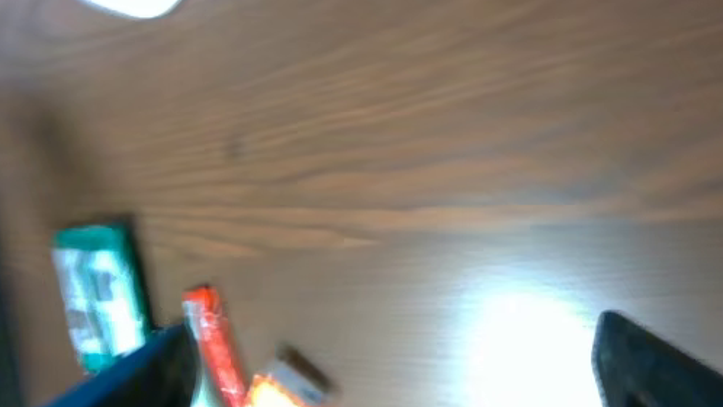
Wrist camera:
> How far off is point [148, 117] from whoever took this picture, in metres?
~0.410 m.
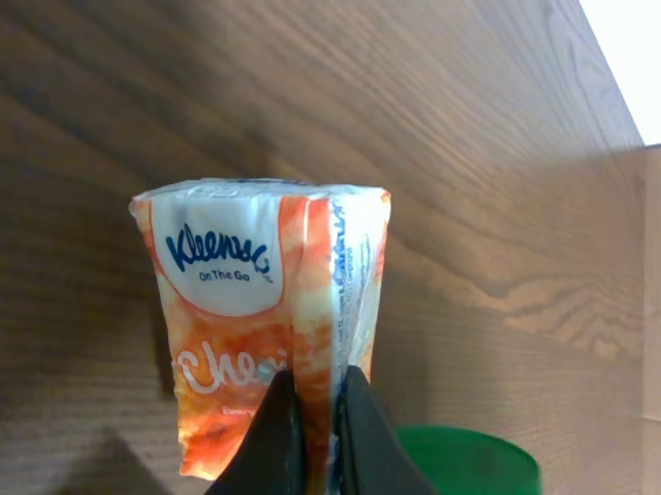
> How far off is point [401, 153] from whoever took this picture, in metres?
~0.220 m.
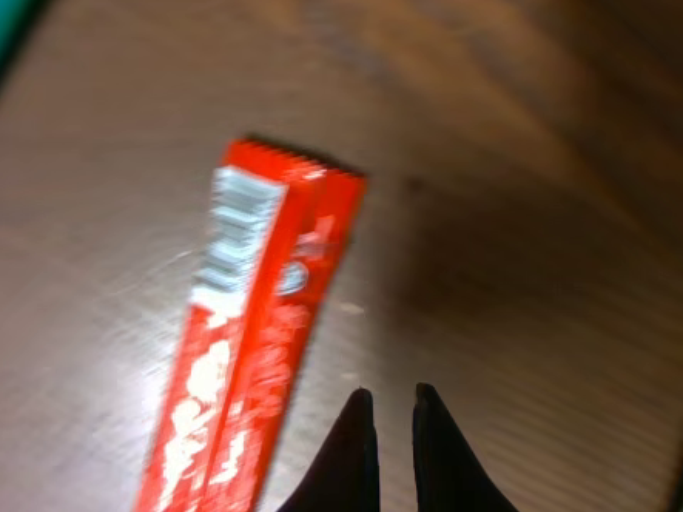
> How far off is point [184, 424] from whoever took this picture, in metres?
~0.129 m.
